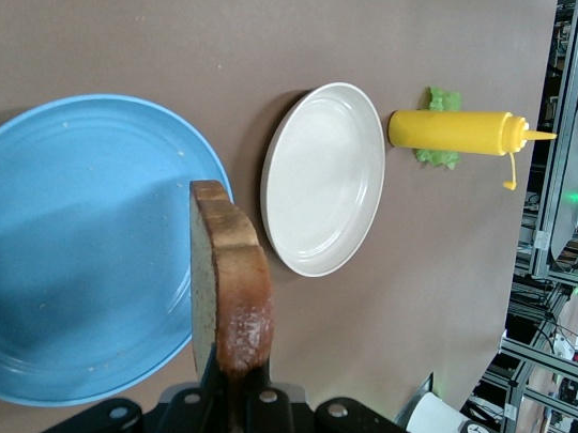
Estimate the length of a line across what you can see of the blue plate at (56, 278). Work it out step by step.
Real size ≈ 19.0 cm
Edges: (22, 403), (108, 95)
Apparent size = sqrt((108 - 22)^2 + (403 - 95)^2) = 320 px
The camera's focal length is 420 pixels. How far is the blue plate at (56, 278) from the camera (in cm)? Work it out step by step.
Distance from the camera = focal length * real size / apparent size = 420 * 19.0 / 320 = 24.9 cm
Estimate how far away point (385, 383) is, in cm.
70.2
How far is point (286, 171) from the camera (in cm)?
40.1
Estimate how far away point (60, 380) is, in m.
0.266
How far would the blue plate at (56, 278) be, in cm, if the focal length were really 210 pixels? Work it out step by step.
Distance from the camera = focal length * real size / apparent size = 210 * 19.0 / 320 = 12.5 cm
